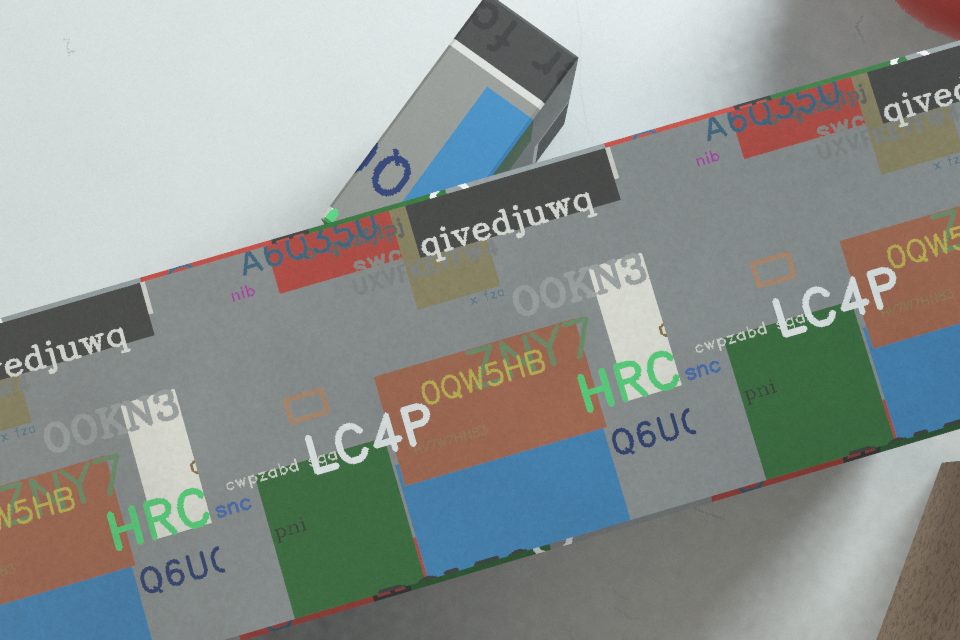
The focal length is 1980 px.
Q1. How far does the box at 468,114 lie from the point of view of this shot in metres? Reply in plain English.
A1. 0.487 m from the camera.

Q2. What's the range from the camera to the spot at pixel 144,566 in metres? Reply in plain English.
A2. The camera is 0.264 m from the spot at pixel 144,566.

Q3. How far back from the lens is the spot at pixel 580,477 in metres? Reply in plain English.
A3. The camera is 0.265 m from the spot at pixel 580,477.

